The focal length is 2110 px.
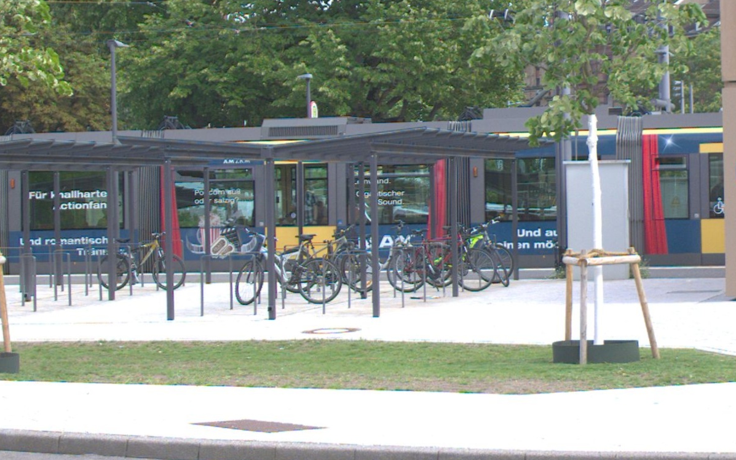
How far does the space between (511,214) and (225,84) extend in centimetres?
4054

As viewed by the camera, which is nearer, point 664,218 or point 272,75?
point 664,218

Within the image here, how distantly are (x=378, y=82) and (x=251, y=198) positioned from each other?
30679mm

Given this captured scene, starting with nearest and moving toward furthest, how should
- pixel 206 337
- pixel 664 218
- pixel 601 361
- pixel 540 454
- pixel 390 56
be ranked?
pixel 540 454
pixel 601 361
pixel 206 337
pixel 664 218
pixel 390 56

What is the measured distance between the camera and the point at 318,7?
75.8 meters

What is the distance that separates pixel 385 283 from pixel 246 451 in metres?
22.2

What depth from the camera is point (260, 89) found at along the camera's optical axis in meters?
73.9

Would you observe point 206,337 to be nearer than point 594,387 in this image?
No

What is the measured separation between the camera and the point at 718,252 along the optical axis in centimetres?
4040

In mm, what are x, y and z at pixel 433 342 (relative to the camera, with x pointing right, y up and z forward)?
(768, -1321, 24926)

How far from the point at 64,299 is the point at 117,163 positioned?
378cm

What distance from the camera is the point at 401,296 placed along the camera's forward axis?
33.0 metres

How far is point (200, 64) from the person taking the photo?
7414cm

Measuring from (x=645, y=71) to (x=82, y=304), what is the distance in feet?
48.6

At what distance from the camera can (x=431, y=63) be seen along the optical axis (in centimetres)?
7161

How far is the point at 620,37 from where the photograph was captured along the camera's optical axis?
20807 mm

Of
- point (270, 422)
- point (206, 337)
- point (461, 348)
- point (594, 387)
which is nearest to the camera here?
point (270, 422)

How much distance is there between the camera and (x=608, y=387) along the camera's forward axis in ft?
56.2

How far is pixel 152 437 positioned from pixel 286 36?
202 feet

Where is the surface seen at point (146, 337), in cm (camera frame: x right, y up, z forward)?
(-281, -136, 2683)

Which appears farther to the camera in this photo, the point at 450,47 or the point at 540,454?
the point at 450,47

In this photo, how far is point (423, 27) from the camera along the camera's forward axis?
71.2 meters

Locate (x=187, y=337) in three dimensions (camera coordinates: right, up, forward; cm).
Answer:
(-227, -134, 2664)
